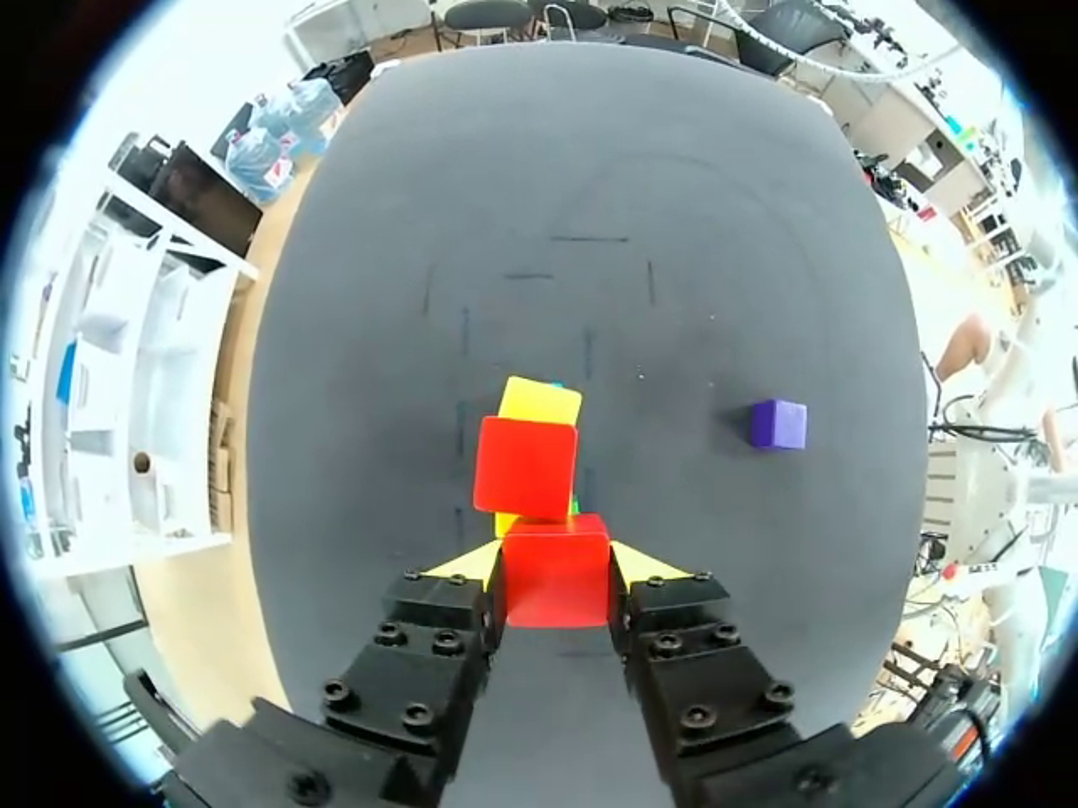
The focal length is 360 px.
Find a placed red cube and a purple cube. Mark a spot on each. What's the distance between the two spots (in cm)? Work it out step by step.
Placed red cube: pixel (526, 462), depth ≈ 10.9 cm
Purple cube: pixel (780, 421), depth ≈ 19.5 cm
Offset in the image plane ≈ 15.4 cm
Depth offset = 19.5 - 10.9 = 8.6 cm
Straight-line distance = sqrt(offset in the image plane^2 + depth offset^2) = sqrt(15.4^2 + 8.6^2) = 17.6 cm
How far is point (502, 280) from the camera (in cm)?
23.9
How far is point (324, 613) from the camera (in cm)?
21.2
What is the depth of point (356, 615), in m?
0.213
